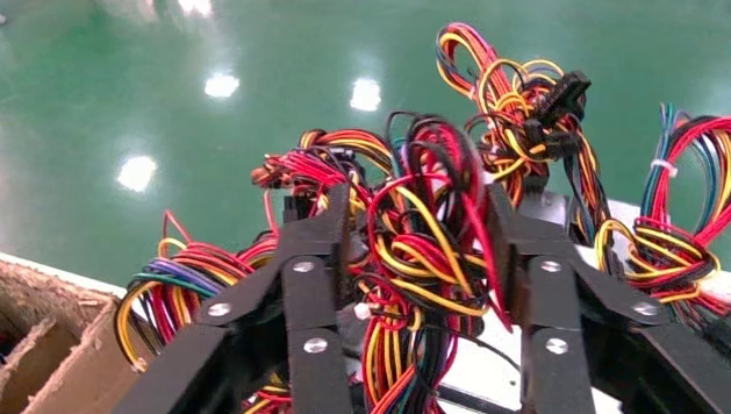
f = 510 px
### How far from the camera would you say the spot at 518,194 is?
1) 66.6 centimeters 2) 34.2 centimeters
2

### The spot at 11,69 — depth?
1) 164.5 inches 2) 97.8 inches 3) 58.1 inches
2

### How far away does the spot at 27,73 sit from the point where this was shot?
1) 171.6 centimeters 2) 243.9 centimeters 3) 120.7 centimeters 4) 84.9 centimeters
2

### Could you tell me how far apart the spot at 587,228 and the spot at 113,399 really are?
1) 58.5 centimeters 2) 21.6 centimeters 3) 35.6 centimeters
3

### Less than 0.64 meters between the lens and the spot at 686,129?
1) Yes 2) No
1

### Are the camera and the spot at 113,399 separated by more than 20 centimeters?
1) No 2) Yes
2

